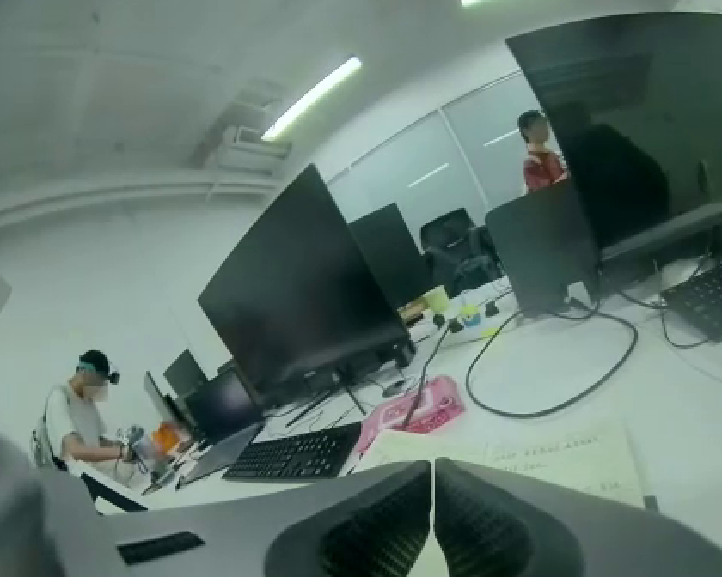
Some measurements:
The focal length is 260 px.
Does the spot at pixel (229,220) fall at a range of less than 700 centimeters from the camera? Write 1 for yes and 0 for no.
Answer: 1
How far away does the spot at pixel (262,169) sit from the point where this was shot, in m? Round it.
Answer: 3.85 meters
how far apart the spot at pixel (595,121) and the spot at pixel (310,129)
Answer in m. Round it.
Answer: 4.02 meters
